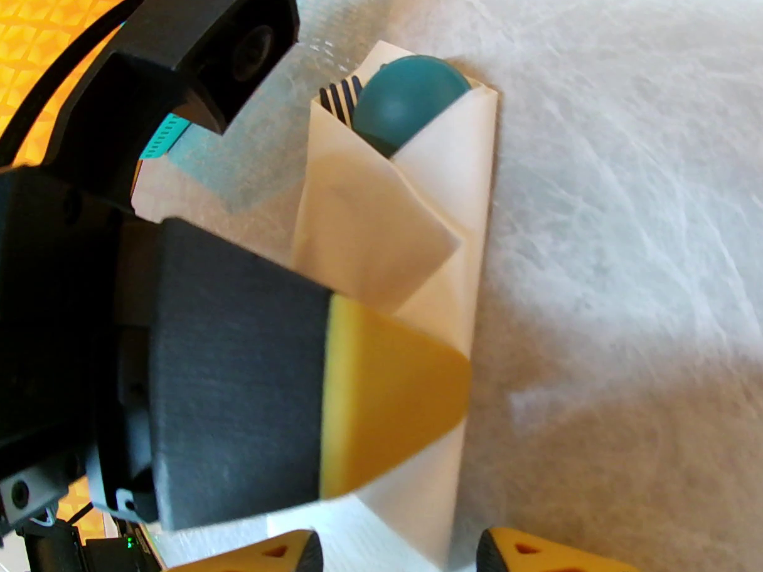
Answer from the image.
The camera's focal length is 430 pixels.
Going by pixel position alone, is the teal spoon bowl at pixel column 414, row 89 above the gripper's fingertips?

Yes.

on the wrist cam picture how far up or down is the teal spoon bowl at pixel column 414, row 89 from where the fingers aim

Up by 96 millimetres.

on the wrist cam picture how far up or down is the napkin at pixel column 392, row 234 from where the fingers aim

Up by 56 millimetres.

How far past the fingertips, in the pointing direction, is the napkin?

Approx. 52 millimetres.

